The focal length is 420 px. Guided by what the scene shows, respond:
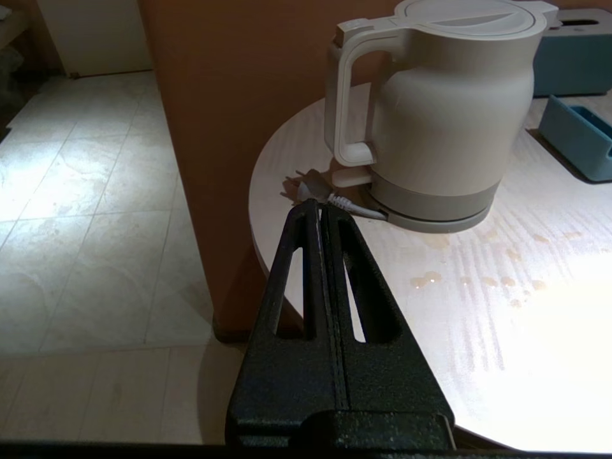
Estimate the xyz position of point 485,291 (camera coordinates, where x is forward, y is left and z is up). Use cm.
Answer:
(36.4, -15.3, -5.3)

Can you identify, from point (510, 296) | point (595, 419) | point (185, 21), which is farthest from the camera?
point (185, 21)

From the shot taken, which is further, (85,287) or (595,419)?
(85,287)

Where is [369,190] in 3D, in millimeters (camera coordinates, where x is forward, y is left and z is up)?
(428, -63, 39)

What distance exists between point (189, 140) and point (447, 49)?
0.512 m

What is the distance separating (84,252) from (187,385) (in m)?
0.619

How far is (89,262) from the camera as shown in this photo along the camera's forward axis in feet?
4.251

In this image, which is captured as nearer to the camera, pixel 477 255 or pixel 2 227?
pixel 477 255

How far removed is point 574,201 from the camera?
45.3 centimetres

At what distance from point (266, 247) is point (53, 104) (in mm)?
2203

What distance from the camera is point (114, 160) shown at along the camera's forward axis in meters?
1.711

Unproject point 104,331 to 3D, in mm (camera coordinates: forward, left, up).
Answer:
(1116, 561, -285)

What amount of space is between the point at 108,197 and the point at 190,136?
98.2 centimetres

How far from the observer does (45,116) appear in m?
1.991

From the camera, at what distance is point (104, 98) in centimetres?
212.9

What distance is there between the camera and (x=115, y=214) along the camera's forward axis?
146.7cm

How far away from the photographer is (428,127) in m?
0.349

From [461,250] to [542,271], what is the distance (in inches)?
2.74

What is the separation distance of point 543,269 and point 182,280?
3.477ft

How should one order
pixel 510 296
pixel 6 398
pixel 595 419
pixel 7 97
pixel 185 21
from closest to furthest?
pixel 595 419
pixel 510 296
pixel 185 21
pixel 6 398
pixel 7 97

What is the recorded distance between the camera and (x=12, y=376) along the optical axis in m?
1.021

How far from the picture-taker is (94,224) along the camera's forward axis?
1.426m

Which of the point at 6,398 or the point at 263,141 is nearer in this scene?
the point at 263,141
